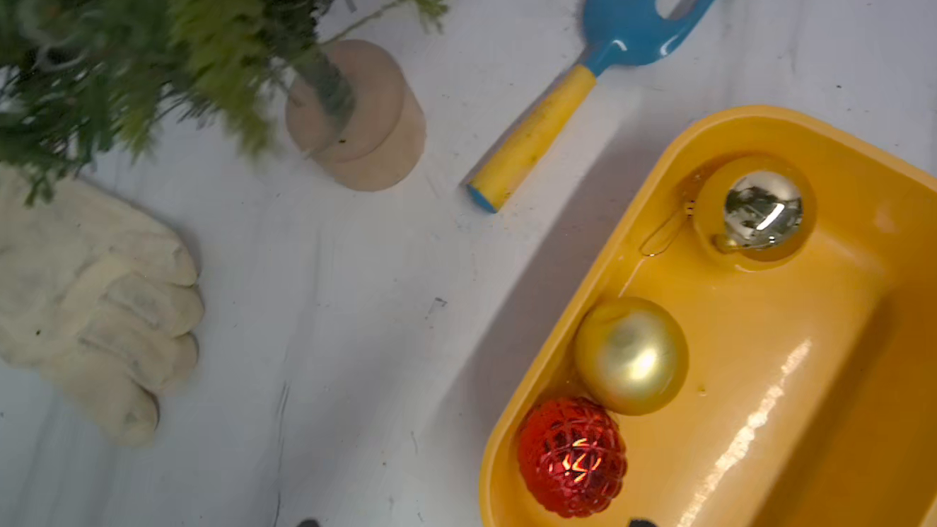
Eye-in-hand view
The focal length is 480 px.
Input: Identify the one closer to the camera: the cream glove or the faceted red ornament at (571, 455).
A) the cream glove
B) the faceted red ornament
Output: B
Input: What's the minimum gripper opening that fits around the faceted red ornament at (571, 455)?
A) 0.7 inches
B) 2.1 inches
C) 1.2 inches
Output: B
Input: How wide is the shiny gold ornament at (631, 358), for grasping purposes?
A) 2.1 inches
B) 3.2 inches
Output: A
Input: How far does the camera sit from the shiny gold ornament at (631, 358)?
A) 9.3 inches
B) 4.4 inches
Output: A
